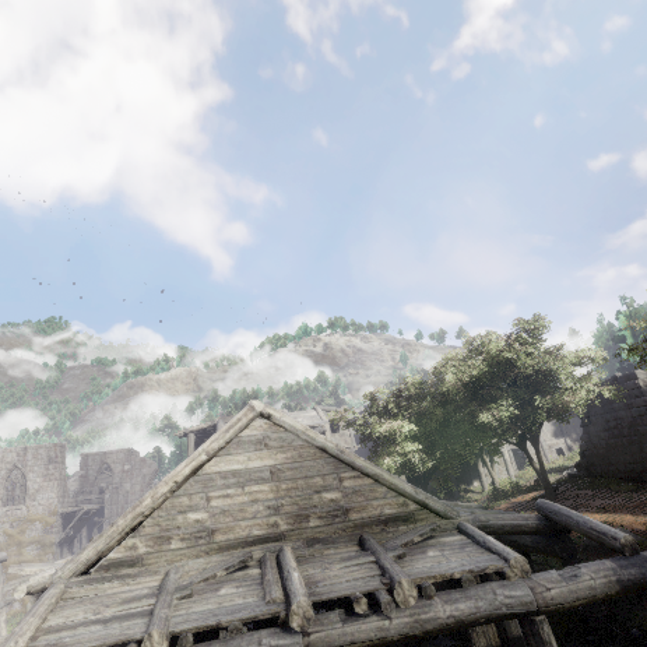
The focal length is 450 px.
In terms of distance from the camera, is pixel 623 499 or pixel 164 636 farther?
pixel 623 499

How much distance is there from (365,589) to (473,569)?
2.01 meters

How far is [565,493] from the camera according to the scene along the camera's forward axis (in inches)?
847

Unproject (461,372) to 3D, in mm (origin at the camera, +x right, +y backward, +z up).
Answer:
(6781, -22277, -2454)

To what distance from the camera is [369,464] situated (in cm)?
1072

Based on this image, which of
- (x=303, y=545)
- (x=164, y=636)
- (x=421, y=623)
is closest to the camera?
(x=164, y=636)

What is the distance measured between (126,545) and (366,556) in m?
5.04

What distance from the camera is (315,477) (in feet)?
34.3

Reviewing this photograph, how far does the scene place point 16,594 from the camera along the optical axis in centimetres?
1209

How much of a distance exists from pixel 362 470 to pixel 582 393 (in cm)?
1308

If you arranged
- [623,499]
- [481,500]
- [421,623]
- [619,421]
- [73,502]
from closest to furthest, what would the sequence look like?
[421,623] → [623,499] → [619,421] → [481,500] → [73,502]

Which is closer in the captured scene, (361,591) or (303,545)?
(361,591)

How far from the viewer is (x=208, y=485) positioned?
33.1 feet

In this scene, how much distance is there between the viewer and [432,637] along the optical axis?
11.9 meters

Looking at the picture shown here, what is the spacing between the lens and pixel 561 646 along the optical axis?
10.4 metres

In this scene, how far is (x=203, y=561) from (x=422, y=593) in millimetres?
4424

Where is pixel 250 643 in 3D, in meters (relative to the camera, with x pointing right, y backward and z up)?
(-1.15, -7.16, -5.02)

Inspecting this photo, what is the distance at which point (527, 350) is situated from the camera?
2022 cm

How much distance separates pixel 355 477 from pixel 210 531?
3.42 m

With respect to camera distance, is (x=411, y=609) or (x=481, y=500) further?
(x=481, y=500)

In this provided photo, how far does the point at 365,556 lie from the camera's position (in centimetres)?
907

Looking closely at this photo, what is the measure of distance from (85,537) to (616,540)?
58661mm

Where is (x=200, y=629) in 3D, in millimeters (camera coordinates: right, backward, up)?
(-1976, -7291, -4909)
